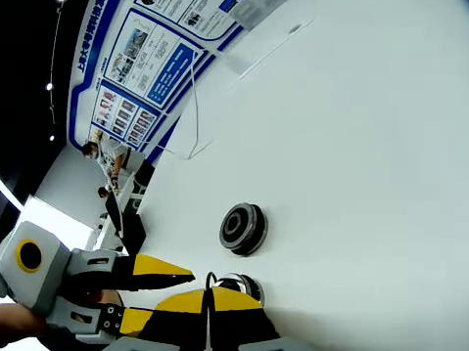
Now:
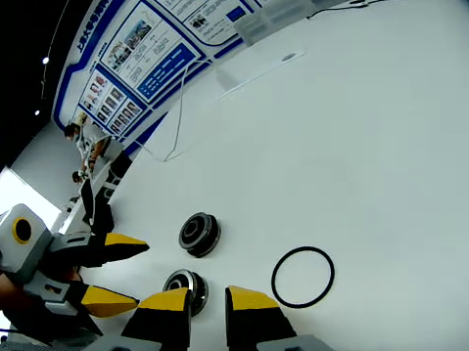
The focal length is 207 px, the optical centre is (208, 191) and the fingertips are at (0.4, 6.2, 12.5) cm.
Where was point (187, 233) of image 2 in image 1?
[229, 229]
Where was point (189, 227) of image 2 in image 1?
[230, 222]
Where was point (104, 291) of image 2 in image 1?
[143, 313]
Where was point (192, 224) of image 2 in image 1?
[233, 218]
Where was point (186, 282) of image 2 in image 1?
[235, 286]
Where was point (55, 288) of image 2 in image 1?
[83, 317]
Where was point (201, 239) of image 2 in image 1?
[247, 234]
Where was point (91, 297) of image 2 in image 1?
[131, 324]
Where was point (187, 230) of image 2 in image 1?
[228, 226]
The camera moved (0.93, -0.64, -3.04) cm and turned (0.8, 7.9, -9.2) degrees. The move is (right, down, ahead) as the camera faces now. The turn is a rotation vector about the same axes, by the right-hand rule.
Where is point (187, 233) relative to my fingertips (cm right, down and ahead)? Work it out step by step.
Match in image 1: (229, 229)
Lens distortion: small
Without the rotation = (229, 229) rotated by (-0.8, -7.9, 9.2) degrees = (194, 232)
Disparity in x = 194 - 187 = 7 px, too small to triangulate
Depth by eye: about 20.3 cm
Right of the camera = (x - centre x) * depth / focal length = (187 - 208) * 20.3 / 207 = -2.1 cm
Down from the camera = (y - centre y) * depth / focal length = (233 - 191) * 20.3 / 207 = 4.1 cm
Offset = (right, down, depth) - fingertips = (-2.1, 4.1, 20.3) - (0.4, 6.2, 12.5) = (-2.5, -2.1, 7.8) cm
Is that point where the fingertips would close? no
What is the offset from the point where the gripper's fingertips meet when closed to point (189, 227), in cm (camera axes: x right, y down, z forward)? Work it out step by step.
Match in image 1: (230, 222)
Lens distortion: small
Without the rotation = (230, 222) rotated by (-0.8, -7.9, 9.2) degrees = (196, 226)
Disparity in x = 196 - 189 = 7 px, too small to triangulate
Depth by eye: about 20.8 cm
Right of the camera = (x - centre x) * depth / focal length = (189 - 208) * 20.8 / 207 = -1.9 cm
Down from the camera = (y - centre y) * depth / focal length = (227 - 191) * 20.8 / 207 = 3.6 cm
Offset = (right, down, depth) - fingertips = (-1.9, 3.6, 20.8) - (0.4, 6.2, 12.5) = (-2.3, -2.6, 8.3) cm
Is that point where the fingertips would close? no
